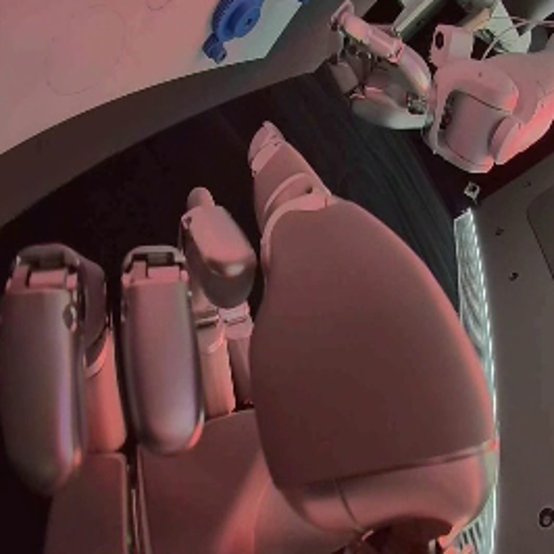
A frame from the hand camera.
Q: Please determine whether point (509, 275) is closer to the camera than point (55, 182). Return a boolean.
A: false
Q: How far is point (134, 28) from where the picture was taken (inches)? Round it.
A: roughly 6 inches
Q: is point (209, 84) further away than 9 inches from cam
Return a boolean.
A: true
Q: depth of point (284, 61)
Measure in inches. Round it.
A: roughly 19 inches
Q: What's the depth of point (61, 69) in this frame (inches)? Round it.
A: roughly 5 inches
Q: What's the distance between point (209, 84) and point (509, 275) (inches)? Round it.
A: roughly 84 inches
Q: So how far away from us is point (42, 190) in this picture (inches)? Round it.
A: roughly 8 inches
